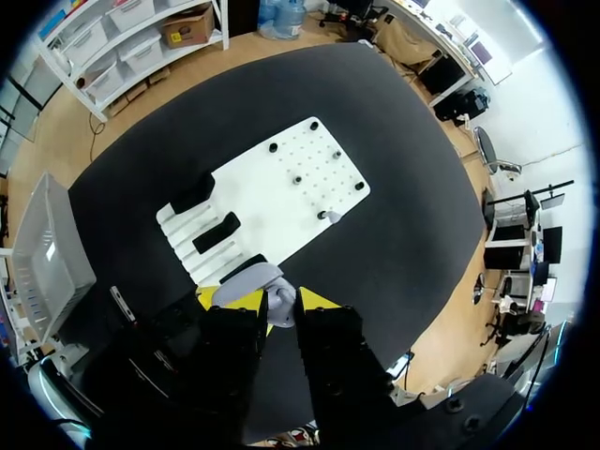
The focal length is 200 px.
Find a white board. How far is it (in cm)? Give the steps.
Position in the image: (277, 208)
Edges: (231, 161), (295, 252)
Span in pixels = sqrt((295 - 231)^2 + (252 - 161)^2) = 111 px
Physical span ≈ 15.6 cm
Depth = focal length * physical span / span in pixels = 200 * 15.6 / 111 = 28.1 cm
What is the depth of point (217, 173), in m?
0.262
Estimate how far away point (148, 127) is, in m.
0.255
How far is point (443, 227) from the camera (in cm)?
33.7
